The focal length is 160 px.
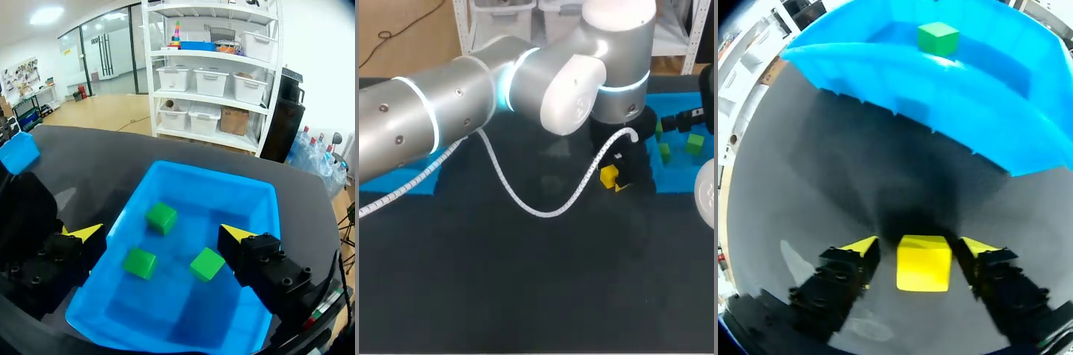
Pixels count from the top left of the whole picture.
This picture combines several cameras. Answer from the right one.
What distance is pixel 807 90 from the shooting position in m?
0.154

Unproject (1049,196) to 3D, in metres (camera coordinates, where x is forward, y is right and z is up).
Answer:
(0.092, 0.144, -0.017)

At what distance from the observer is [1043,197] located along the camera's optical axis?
0.093m

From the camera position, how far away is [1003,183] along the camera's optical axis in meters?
0.103

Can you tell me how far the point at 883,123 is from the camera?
0.127 meters

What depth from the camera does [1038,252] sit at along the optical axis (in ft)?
0.284

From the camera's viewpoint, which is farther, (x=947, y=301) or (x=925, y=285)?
(x=947, y=301)

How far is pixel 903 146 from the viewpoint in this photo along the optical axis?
0.121 meters

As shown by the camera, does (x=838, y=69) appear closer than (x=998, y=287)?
No

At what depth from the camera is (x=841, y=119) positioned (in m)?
0.136

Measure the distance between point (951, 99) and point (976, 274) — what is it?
91 mm

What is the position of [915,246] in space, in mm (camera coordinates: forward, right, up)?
(82, 11, -39)

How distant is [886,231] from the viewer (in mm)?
115

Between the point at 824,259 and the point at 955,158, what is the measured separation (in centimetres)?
11.2

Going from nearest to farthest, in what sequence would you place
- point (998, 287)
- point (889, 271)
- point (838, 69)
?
1. point (998, 287)
2. point (838, 69)
3. point (889, 271)

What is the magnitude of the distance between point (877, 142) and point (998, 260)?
0.118m

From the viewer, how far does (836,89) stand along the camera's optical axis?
0.128 m

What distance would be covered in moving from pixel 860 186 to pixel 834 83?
9.6 centimetres

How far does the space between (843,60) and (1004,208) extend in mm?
158

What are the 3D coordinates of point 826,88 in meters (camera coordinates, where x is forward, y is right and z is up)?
(0.134, -0.077, 0.093)

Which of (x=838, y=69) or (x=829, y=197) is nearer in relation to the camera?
(x=838, y=69)

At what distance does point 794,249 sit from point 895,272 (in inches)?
4.36

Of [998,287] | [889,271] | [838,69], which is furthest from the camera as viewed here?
[889,271]
